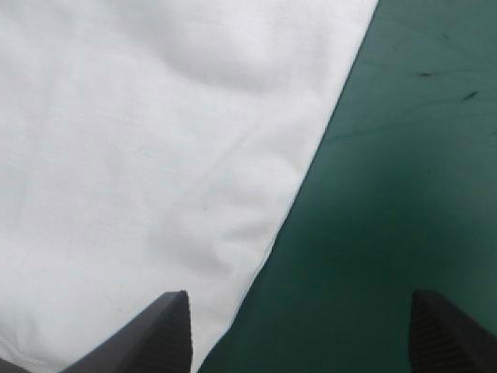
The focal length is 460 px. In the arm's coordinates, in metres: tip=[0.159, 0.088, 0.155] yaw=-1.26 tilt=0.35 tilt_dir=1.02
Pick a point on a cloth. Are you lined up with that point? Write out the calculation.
Cloth: at (160, 125)
Spot straight below the gripper: (335, 261)
Offset right in the image ≈ -0.079 m
Offset up in the image ≈ 0.057 m
Image right, in the arm's axes = (cos(yaw), sin(yaw)) = (cos(-1.26), sin(-1.26)) = (0.306, -0.952)
Image up, in the arm's axes = (-sin(yaw), cos(yaw)) = (0.952, 0.306)
Move = offset right * image right + offset up * image up = -0.079 * (0.306, -0.952) + 0.057 * (0.952, 0.306) = (0.030, 0.093) m
Goal = tip + move = (0.159, 0.088) + (0.030, 0.093) = (0.189, 0.181) m
Distance to move = sqrt(0.030^2 + 0.093^2) = 0.098 m
Lined up (within 0.02 m)? 0.098 >= 0.02, so no
